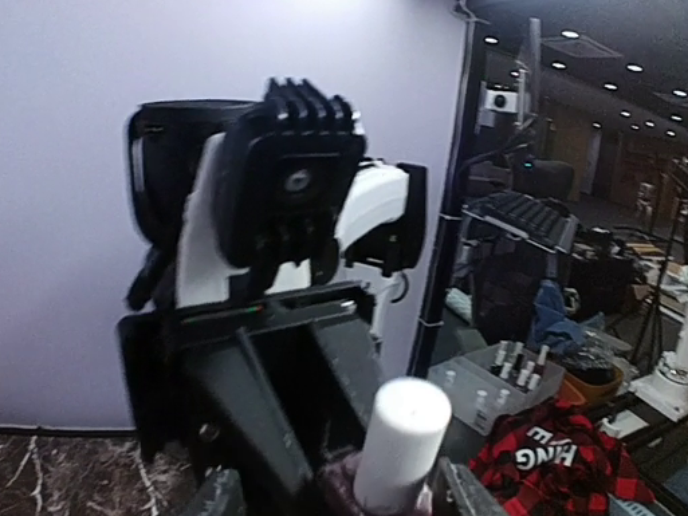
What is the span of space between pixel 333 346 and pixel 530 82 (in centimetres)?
62.8

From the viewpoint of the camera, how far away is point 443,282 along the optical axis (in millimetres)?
819

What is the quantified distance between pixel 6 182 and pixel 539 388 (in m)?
0.989

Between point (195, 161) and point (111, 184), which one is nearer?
point (195, 161)

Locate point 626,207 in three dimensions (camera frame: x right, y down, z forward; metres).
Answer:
(3.099, -0.536, 4.376)

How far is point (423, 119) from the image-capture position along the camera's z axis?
726 mm

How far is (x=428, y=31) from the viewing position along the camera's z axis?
2.226ft

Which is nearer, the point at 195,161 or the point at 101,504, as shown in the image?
the point at 195,161

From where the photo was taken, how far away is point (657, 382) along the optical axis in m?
0.854

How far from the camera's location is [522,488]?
1.795ft

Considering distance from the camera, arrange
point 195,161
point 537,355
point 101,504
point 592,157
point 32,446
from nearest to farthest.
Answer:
point 195,161, point 101,504, point 32,446, point 537,355, point 592,157

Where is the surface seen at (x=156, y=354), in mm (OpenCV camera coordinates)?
(-62, 33, 143)

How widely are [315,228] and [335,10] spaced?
0.599 meters

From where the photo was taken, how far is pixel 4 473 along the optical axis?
48.2 centimetres

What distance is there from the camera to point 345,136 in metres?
0.120

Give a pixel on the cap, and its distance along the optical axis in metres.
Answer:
(400, 442), 0.086 metres

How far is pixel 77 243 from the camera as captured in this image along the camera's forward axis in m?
0.591

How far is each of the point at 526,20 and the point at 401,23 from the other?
0.196 m
